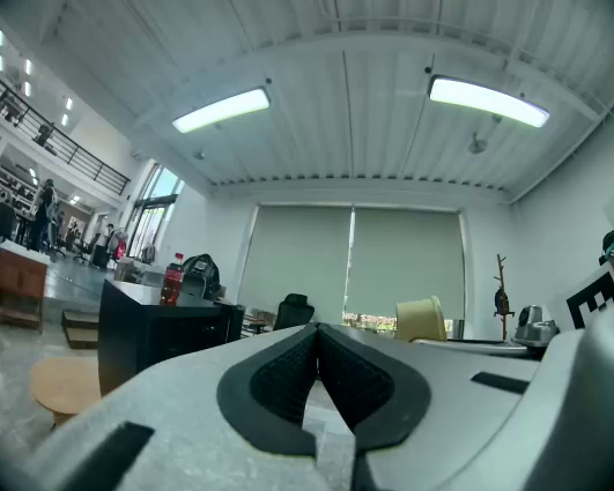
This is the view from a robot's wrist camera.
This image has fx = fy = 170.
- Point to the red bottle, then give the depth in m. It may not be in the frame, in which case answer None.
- (172, 281), 0.5 meters
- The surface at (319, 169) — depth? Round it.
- 2.4 meters
